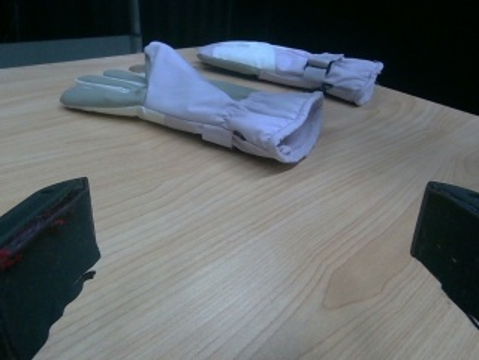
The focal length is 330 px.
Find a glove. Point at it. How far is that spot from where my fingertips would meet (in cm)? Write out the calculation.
Where the fingertips would meet: at (250, 201), depth ≈ 11.4 cm
Glove: at (340, 75), depth ≈ 38.5 cm
Ahead = object depth − fingertip depth = 38.5 − 11.4 = 27.1 cm
Right of the fingertips ≈ 13.0 cm
Down from the fingertips ≈ -13.2 cm
Total distance = √(ahead² + right² + down²) = √(27.1² + 13.0² + (-13.2)²) = 32.8 cm
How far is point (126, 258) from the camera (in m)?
0.171
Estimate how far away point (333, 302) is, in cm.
15.6
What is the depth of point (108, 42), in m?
1.167
